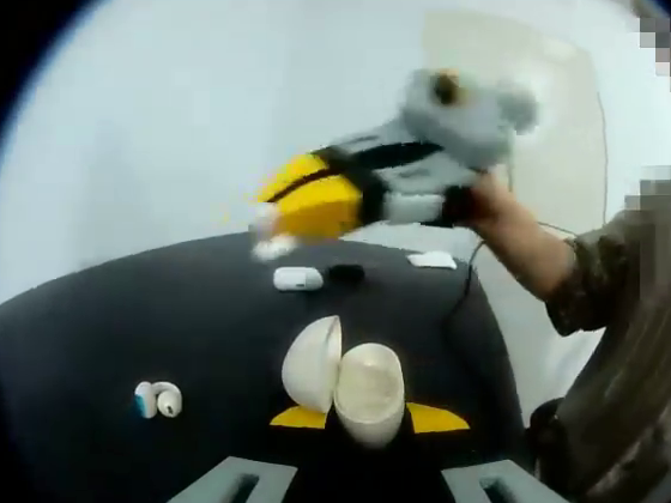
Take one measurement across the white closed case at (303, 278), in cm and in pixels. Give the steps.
Physical size ≈ 6.0 cm
Edges: (273, 278), (322, 278)
Size in pixels = 322 - 273 = 49 px
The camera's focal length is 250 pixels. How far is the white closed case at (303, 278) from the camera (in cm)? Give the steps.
Distance from the camera = focal length · physical size / size in pixels = 250 · 6.0 / 49 = 30.6 cm
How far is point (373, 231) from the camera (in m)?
0.719
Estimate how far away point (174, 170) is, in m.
0.435
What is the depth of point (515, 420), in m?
0.116
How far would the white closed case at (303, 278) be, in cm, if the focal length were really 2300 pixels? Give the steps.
Distance from the camera = focal length · physical size / size in pixels = 2300 · 6.0 / 49 = 281.6 cm
